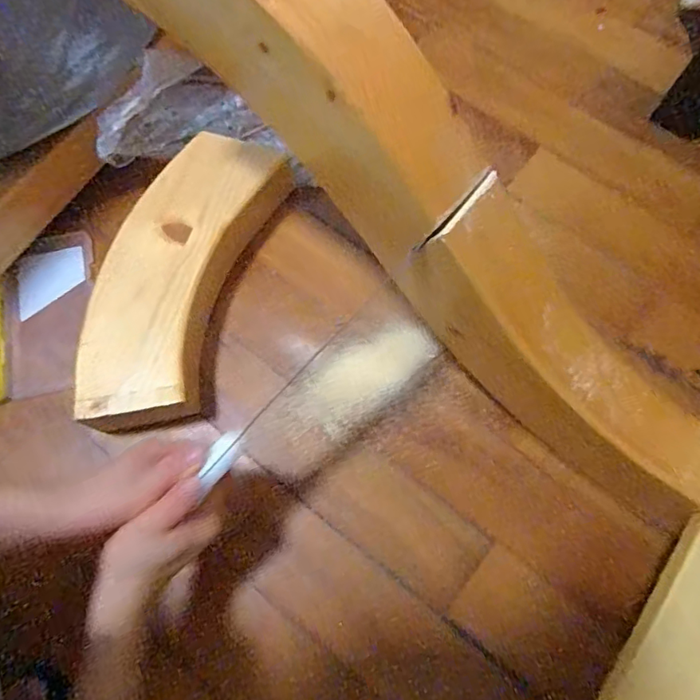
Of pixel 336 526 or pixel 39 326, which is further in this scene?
pixel 39 326

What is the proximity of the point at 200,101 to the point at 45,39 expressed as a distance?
158 mm

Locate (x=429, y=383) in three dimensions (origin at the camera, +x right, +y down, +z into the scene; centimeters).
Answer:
(8.8, 3.8, 58.2)

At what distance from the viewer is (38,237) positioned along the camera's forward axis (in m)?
0.602

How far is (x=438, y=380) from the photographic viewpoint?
58.5 cm

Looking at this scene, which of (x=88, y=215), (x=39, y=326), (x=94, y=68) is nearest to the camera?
(x=94, y=68)

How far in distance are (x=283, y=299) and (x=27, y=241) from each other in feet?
0.966

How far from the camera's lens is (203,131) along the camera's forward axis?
23.49 inches

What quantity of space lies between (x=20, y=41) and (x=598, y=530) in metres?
0.711

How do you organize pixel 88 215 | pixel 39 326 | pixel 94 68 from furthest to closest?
pixel 39 326 > pixel 88 215 > pixel 94 68

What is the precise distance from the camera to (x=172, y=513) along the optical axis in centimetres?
37.8

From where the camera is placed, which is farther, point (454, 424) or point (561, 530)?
point (454, 424)

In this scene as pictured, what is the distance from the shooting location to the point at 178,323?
1.730ft

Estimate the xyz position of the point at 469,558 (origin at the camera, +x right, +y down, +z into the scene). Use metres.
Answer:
(0.118, 0.207, 0.517)

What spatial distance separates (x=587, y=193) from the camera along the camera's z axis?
66.0 centimetres

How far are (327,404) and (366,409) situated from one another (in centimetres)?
4.3

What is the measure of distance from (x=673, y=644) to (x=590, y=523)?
0.375ft

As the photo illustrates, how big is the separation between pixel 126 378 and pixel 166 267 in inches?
4.83

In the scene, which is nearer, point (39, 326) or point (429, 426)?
point (429, 426)

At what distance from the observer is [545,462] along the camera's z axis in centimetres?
55.7

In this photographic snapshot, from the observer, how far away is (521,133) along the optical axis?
2.274 feet

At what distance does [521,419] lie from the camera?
1.882 feet

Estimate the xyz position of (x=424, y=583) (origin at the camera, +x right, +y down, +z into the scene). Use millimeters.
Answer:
(73, 230, 513)
